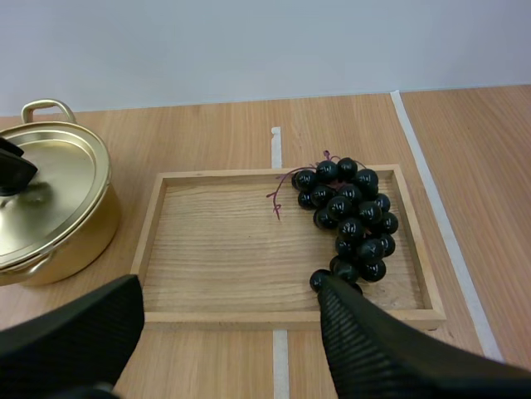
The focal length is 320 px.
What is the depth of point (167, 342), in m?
0.27
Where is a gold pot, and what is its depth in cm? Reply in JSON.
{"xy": [58, 224], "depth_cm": 26.6}
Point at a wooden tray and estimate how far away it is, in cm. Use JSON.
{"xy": [218, 265], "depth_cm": 30.2}
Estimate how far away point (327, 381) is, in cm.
24.7
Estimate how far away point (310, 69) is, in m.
0.41
